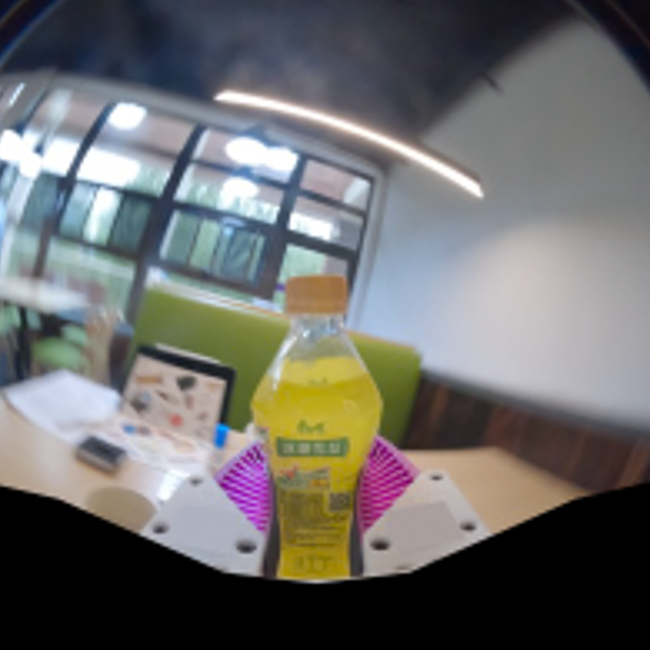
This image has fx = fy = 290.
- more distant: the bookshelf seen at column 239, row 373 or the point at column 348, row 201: Can't see any bookshelf.
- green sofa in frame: Yes.
